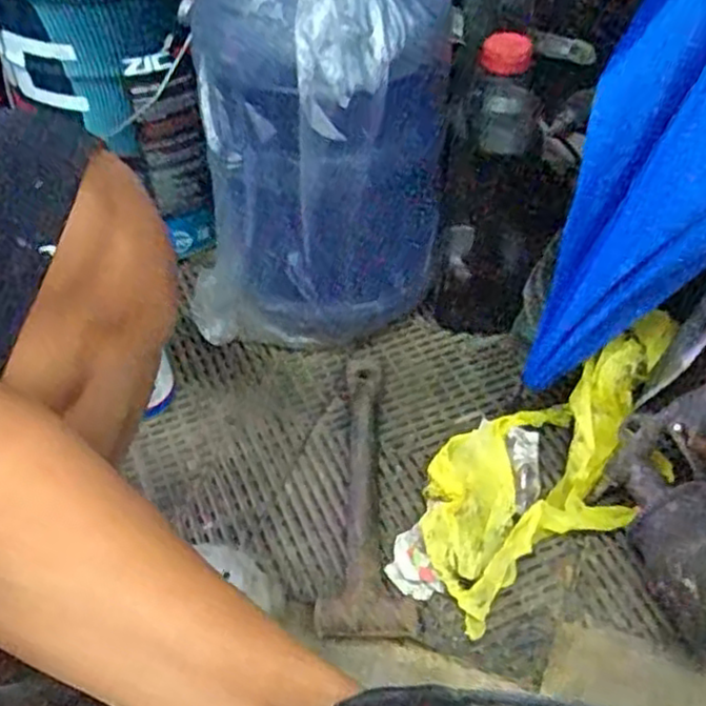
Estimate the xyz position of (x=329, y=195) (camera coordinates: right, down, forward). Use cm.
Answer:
(-2.3, -15.7, 77.7)

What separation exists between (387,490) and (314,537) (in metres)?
0.095

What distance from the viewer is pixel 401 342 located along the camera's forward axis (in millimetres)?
937

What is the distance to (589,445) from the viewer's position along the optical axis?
2.469 feet

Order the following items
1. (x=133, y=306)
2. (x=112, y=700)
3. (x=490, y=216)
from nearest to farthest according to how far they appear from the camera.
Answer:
(x=112, y=700) < (x=133, y=306) < (x=490, y=216)

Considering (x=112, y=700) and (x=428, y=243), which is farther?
(x=428, y=243)

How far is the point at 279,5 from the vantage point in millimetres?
685

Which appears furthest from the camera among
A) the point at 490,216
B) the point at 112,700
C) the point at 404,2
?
the point at 490,216

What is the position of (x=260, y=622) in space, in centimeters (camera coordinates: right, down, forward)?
(-4.4, 13.0, 34.4)

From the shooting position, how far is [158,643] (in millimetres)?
315

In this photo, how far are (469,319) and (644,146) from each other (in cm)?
28.7

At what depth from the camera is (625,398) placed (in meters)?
0.750

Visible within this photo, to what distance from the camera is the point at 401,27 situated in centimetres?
71.2

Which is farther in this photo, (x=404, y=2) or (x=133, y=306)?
(x=404, y=2)

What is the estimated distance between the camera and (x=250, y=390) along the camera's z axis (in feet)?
2.914

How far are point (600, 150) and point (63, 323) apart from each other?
58.6 centimetres

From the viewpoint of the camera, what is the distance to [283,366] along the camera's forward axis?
914mm

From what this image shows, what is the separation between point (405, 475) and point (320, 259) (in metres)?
0.256

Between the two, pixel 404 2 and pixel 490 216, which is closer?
pixel 404 2

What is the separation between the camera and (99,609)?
31.0cm

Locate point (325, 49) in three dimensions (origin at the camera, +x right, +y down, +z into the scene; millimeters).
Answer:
(-24, -261, 678)

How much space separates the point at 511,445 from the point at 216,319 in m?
0.390

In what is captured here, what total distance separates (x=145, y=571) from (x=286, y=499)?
0.463m
